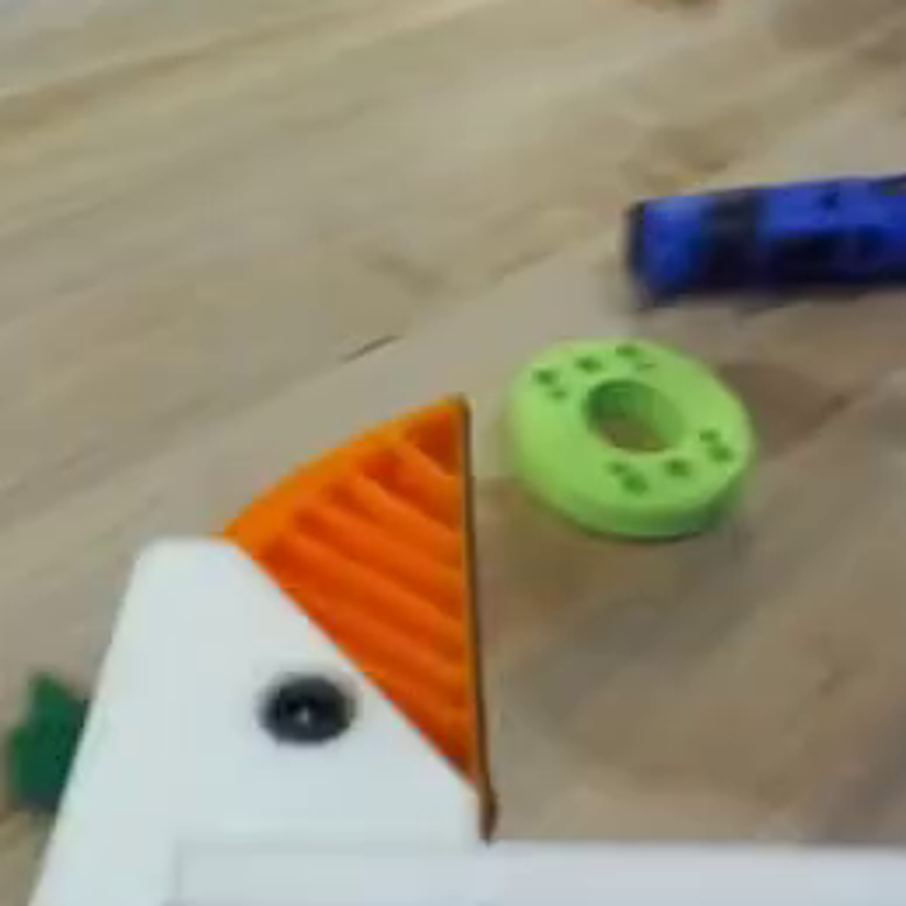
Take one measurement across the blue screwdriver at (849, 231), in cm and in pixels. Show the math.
Real size ≈ 4.4 cm
Opposite edges: (844, 181), (854, 282)
Size in pixels = √((854 - 844)² + (282 - 181)²) = 101 px
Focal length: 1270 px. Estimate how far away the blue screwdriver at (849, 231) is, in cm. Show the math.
Depth = focal length × real size / size in pixels = 1270 × 4.4 / 101 = 55.3 cm
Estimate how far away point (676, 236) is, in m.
0.532
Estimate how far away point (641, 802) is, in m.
0.381
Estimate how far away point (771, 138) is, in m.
0.659
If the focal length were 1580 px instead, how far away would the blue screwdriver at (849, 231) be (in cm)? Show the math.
Depth = focal length × real size / size in pixels = 1580 × 4.4 / 101 = 68.8 cm
